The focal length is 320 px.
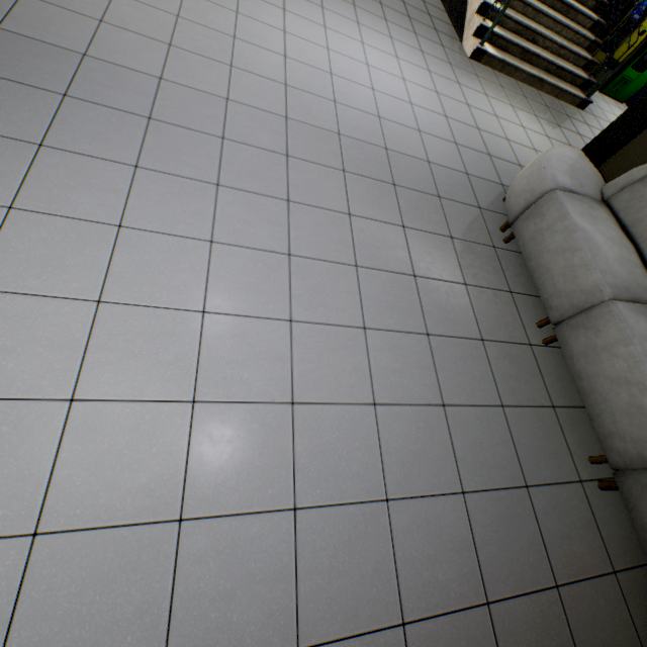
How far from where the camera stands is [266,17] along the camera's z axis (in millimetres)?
3506

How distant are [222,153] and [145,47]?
1.22m

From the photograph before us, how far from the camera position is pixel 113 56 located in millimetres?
2451

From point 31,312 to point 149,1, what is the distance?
3169 millimetres

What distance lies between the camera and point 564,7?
5.57 meters

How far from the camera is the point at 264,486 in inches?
60.4

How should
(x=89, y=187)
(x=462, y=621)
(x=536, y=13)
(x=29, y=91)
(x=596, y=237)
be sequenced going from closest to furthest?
(x=462, y=621)
(x=89, y=187)
(x=29, y=91)
(x=596, y=237)
(x=536, y=13)

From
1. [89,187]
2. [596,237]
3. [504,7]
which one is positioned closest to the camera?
[89,187]

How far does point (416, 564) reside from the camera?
1613 millimetres

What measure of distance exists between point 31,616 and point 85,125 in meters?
2.54

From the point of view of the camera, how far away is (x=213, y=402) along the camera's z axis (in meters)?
1.62

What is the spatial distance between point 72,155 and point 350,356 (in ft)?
6.84

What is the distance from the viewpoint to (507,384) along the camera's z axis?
236 centimetres

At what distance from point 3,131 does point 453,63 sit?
18.2ft

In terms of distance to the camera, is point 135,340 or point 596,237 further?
point 596,237

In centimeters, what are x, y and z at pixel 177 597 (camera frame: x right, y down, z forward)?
(-57, 107, 126)

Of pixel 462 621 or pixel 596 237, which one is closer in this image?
pixel 462 621

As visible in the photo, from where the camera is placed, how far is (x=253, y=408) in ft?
5.49

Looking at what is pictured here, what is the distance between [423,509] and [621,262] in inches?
92.2

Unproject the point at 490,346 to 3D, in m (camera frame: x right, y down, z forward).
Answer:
(1.28, 0.17, 2.47)

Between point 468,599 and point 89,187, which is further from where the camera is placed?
point 89,187

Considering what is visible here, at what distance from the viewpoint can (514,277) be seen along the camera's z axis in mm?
2967

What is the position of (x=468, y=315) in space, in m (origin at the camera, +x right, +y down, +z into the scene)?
(1.14, -0.06, 2.54)
